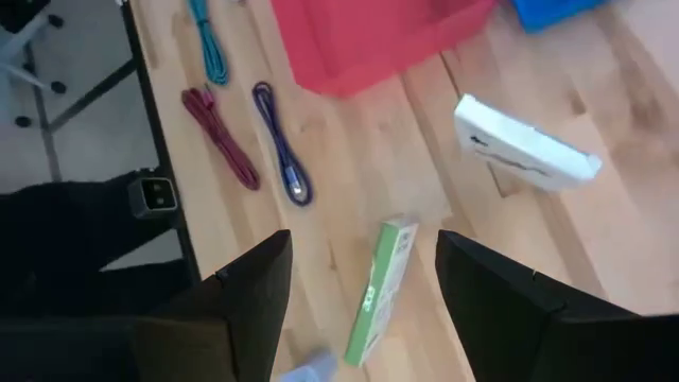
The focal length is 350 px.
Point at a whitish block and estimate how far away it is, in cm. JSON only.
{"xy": [526, 151], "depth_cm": 22.5}
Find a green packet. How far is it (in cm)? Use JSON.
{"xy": [378, 289], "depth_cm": 25.9}
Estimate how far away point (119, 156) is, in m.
0.51
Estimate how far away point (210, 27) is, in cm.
44.0
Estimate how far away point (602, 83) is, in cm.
27.8
